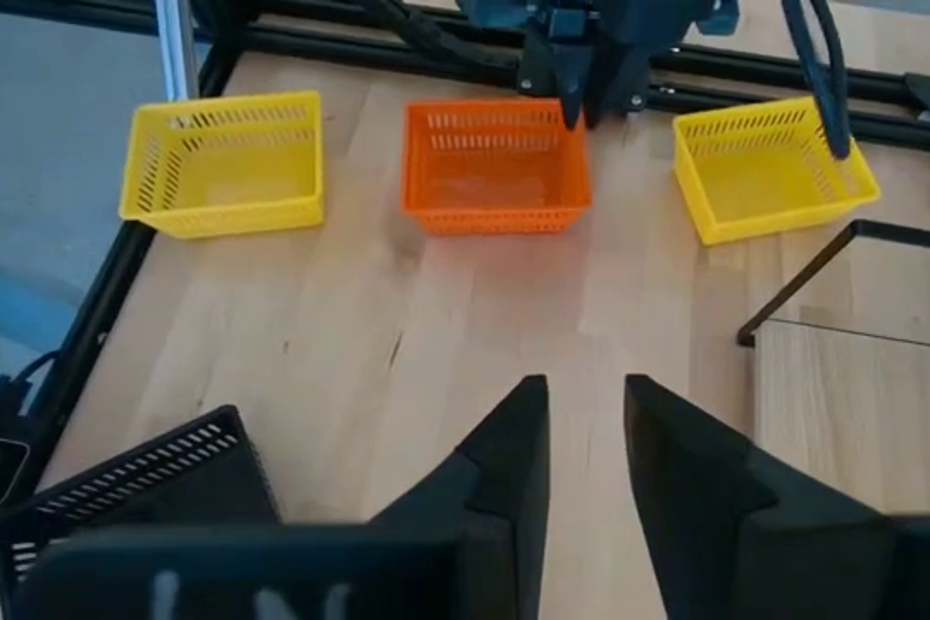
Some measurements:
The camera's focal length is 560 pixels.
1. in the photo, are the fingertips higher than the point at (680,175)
No
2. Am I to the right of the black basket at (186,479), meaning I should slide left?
Yes
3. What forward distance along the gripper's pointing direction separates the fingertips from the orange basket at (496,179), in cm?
44cm
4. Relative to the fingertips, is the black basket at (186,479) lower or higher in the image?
Lower
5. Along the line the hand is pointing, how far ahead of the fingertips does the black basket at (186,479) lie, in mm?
242mm
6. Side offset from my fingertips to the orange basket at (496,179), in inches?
Left 2in
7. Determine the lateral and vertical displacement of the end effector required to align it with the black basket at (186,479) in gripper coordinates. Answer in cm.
Left 27cm / down 21cm
